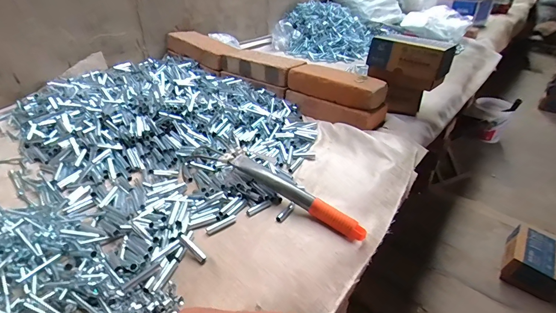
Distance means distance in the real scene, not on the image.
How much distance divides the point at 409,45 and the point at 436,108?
258mm

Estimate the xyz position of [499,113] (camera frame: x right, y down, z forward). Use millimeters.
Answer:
(1384, -269, 2005)

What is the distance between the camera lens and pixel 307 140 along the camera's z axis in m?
0.674

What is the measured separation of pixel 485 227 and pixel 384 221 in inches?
38.72

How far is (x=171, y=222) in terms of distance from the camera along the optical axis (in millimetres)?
440

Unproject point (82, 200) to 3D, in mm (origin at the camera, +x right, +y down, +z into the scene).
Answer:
(-309, 69, 506)

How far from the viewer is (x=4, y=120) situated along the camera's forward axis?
75.0 centimetres

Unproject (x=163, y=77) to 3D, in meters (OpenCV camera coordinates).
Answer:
(-0.323, -0.222, 0.902)

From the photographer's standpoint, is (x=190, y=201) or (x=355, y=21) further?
(x=355, y=21)

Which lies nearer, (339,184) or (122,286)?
(122,286)

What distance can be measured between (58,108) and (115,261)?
48.5cm

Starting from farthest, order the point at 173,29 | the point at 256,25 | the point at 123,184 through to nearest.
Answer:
the point at 256,25 > the point at 173,29 > the point at 123,184

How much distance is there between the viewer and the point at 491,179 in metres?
1.657

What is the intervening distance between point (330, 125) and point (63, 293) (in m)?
0.571

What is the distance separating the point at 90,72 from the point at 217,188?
62.3 centimetres

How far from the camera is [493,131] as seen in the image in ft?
6.719

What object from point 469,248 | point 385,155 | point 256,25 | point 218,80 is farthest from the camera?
point 256,25

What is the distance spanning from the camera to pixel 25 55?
76.8 centimetres

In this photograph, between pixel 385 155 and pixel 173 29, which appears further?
pixel 173 29

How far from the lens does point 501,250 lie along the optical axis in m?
1.168

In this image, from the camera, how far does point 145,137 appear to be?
64.1 cm

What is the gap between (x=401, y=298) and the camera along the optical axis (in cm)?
94.8

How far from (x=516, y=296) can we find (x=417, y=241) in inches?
12.21
